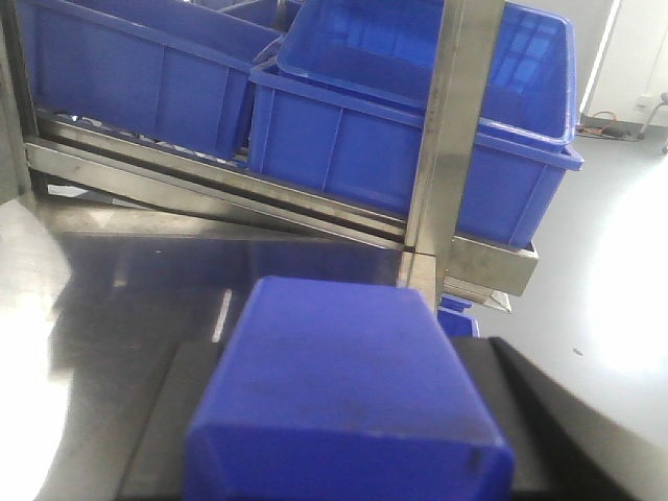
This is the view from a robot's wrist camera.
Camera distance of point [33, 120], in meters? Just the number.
0.744
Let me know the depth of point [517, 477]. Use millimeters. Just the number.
74
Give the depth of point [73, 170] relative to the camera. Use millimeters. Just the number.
751
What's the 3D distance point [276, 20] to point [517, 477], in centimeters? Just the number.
104.8
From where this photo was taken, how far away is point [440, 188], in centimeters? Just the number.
66.7
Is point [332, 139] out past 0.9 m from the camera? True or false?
False
